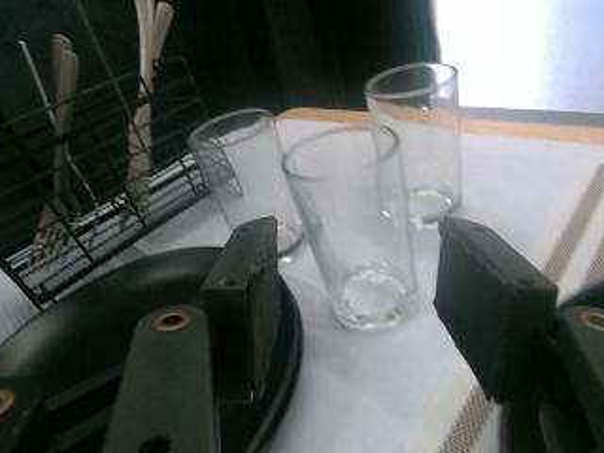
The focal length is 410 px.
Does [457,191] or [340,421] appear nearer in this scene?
[340,421]

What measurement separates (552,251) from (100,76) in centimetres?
116.3

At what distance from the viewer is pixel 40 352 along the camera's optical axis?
27.9 cm

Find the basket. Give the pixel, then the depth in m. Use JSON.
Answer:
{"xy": [67, 189], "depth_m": 0.356}

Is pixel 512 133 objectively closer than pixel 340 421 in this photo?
No

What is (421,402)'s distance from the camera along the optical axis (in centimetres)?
20.1

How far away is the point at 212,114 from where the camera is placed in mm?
1339

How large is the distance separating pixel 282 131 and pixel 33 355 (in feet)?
1.308

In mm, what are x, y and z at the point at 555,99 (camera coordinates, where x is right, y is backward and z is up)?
(1014, -1574, 509)

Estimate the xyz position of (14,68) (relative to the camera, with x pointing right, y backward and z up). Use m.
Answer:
(-0.661, -0.974, 0.364)

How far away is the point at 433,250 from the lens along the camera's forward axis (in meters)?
0.289

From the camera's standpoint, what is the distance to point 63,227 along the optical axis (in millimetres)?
373

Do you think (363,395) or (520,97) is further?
(520,97)

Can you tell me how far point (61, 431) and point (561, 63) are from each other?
1869 mm

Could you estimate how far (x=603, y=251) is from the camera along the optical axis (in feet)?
0.802

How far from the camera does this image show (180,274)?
1.002ft

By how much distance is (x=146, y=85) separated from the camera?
0.397 m

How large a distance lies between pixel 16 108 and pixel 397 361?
111.5cm
